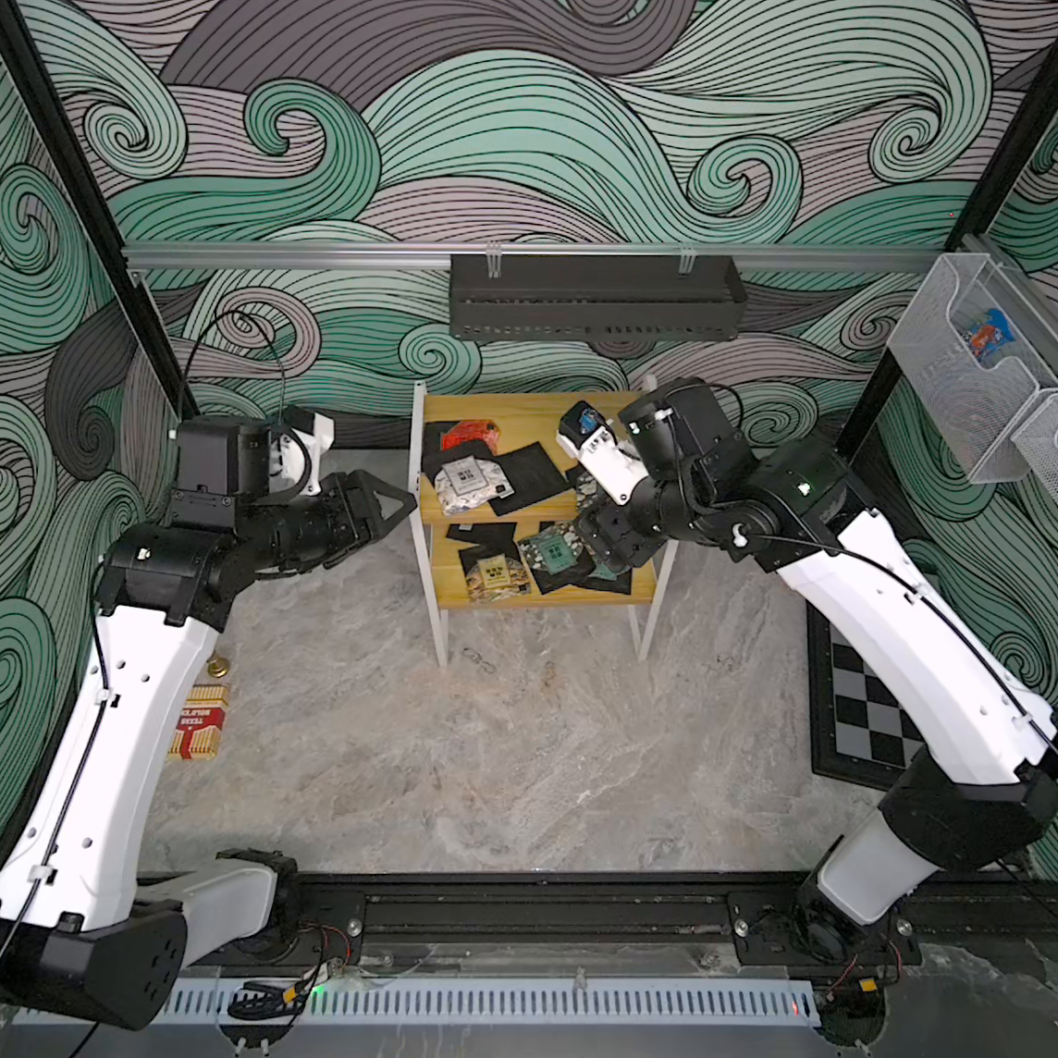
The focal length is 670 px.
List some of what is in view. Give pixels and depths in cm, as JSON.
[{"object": "black wire mesh basket", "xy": [503, 297], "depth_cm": 97.1}, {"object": "black barcode tea bag", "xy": [490, 544], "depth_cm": 90.1}]
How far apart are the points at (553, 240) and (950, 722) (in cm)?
78.6
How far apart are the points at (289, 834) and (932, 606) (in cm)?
74.0
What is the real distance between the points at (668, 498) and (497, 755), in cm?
49.9
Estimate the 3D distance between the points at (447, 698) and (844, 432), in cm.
87.6
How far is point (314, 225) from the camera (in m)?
0.956
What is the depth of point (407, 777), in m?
0.863
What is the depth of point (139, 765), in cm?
40.7
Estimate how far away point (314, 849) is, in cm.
80.9
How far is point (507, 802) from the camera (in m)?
0.842
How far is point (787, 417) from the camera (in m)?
1.236
